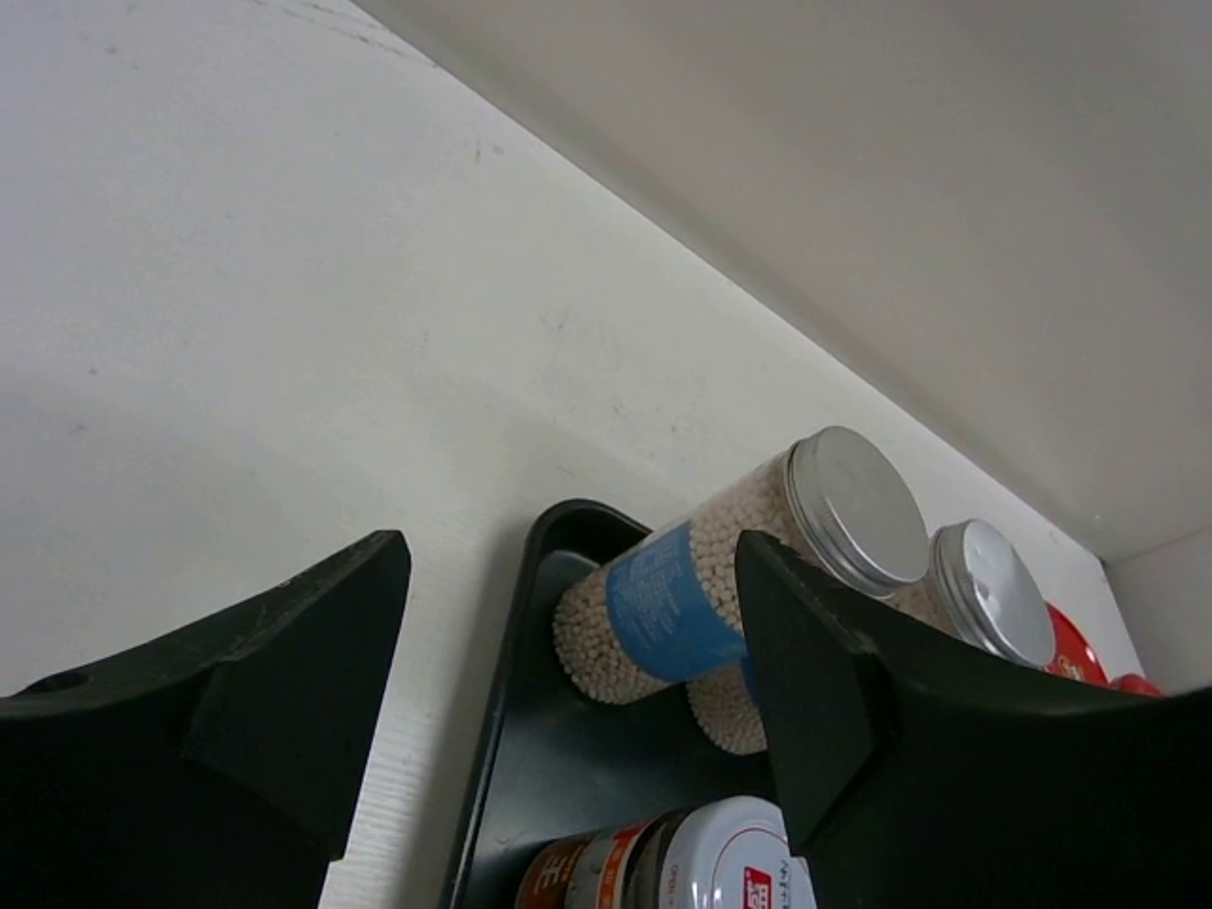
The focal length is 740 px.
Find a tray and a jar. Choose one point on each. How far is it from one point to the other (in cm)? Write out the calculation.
Tray: pixel (565, 766), depth: about 29.7 cm
Jar: pixel (650, 623), depth: about 27.7 cm
Difference across the image: about 7.0 cm
Depth difference = 29.7 - 27.7 = 2.0 cm
Total distance = sqrt(difference across the image^2 + depth difference^2) = sqrt(7.0^2 + 2.0^2) = 7.3 cm
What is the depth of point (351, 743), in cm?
11.6
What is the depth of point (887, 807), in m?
0.072
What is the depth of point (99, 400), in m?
0.258
